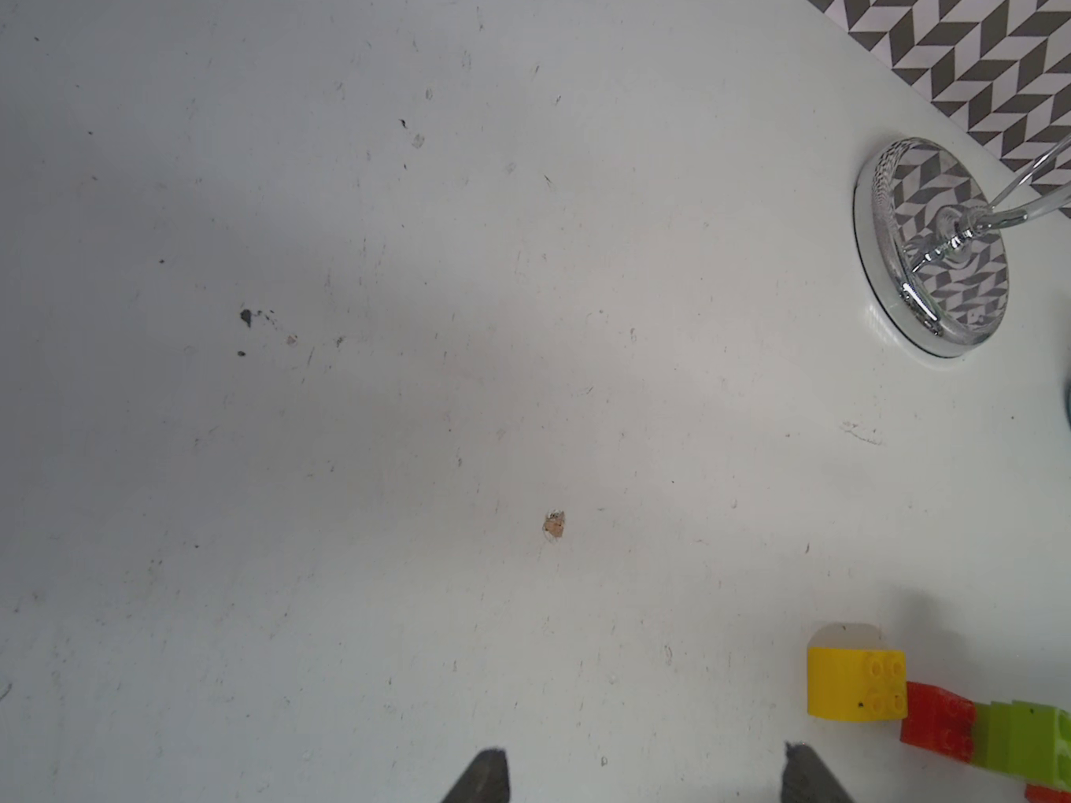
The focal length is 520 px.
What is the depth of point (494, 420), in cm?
22.6
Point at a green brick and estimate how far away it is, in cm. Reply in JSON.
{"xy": [1032, 741], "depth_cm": 25.6}
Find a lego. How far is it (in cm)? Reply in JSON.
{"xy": [854, 682], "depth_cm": 26.7}
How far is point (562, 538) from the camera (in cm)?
23.0
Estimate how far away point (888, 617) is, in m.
0.314
